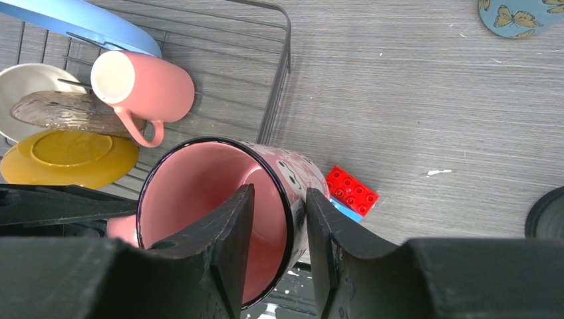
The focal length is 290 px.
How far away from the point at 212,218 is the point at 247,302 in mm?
56

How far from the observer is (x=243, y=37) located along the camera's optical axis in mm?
407

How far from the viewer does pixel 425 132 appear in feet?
1.172

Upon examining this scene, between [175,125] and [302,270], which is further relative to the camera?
[175,125]

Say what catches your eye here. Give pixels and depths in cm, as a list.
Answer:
- light blue plate (79,20): 27.2 cm
- plain salmon mug (143,86): 31.8 cm
- red block (351,189): 34.4 cm
- dish rack (219,66): 41.7 cm

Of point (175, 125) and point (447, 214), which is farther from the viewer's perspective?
point (175, 125)

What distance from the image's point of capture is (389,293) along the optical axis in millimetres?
42

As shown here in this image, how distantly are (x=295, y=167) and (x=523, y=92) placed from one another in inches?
12.98

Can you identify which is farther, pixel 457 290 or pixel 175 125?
pixel 175 125

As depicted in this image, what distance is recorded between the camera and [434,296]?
0.031 m

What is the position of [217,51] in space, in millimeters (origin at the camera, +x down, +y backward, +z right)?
(-158, -416, -96)

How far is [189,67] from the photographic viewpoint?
0.428 meters

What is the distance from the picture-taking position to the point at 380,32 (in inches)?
14.36

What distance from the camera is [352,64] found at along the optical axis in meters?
0.374

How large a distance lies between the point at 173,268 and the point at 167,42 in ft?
1.517

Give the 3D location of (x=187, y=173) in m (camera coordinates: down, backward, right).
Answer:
(0.008, -0.165, -0.055)

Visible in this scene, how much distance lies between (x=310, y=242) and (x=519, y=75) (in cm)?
36.2

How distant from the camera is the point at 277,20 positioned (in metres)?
0.395
